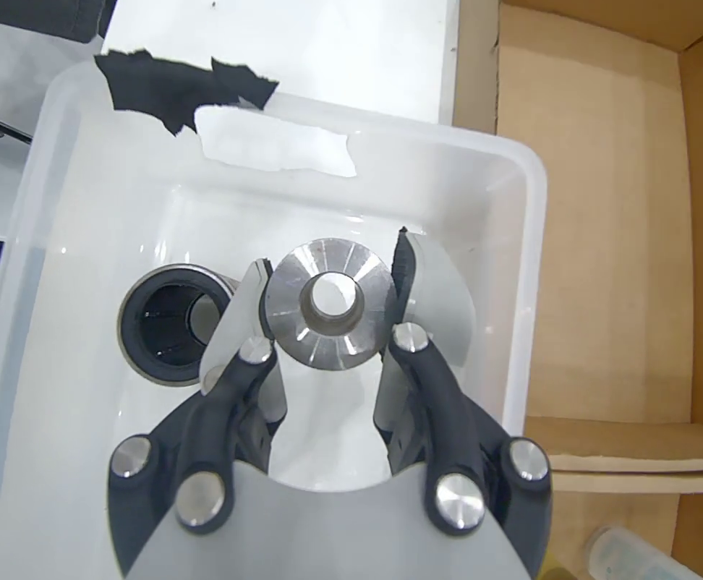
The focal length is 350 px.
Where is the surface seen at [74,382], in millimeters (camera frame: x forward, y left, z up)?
(169, 139, -47)

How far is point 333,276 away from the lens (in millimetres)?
109

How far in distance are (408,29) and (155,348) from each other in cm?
26.7

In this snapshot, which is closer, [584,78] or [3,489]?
[3,489]

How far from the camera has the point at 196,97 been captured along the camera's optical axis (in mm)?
126

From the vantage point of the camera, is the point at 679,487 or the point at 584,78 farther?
the point at 584,78

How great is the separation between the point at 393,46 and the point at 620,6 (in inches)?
7.10

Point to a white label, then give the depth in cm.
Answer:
(274,142), 15.2 cm

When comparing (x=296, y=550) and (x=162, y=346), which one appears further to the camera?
(x=162, y=346)

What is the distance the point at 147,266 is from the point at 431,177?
6.86 inches

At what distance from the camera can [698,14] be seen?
0.733 feet

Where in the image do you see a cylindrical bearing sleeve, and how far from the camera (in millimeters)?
(173,328), 174 millimeters

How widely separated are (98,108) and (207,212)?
8.8cm

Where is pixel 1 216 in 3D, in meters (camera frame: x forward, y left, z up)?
(0.397, 0.438, 0.089)

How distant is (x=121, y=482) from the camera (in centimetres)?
6.7

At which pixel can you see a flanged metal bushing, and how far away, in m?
(329,306), 0.109 m

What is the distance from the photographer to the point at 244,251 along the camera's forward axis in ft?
0.713

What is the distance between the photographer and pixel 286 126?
0.137 metres

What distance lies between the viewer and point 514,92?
24.2cm

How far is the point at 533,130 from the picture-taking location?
0.242 metres

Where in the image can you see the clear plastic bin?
[24, 328]
